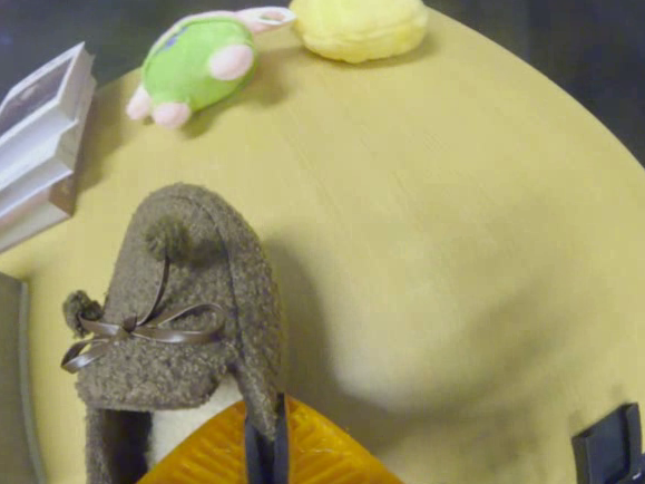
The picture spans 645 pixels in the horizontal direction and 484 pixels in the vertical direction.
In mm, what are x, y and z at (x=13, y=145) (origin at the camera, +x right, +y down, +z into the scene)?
(-360, -144, 307)

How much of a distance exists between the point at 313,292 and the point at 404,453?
154 millimetres

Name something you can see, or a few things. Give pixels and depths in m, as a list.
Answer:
- pale yellow wood-grain table (498, 273): 0.262 m
- lime-green plush toy (197, 66): 0.328 m
- pale yellow plush cushion (360, 18): 0.336 m

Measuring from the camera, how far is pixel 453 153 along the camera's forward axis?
0.33m

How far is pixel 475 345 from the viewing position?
0.780ft

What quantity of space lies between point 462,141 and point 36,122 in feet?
1.53

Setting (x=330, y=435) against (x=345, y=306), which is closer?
(x=330, y=435)

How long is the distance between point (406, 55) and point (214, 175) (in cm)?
30.1

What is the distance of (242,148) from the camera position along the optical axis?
367mm

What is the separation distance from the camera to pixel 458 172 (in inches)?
12.34

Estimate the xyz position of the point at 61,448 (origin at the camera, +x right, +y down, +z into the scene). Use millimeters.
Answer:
(-239, 223, 223)

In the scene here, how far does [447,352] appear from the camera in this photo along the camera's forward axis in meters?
0.24

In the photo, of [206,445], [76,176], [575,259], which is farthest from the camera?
[76,176]

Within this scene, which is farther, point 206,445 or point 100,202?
point 100,202

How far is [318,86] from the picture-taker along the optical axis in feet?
1.30

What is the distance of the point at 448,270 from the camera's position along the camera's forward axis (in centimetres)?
27.0

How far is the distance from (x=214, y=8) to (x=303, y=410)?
0.82 meters

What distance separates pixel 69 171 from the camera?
0.34m
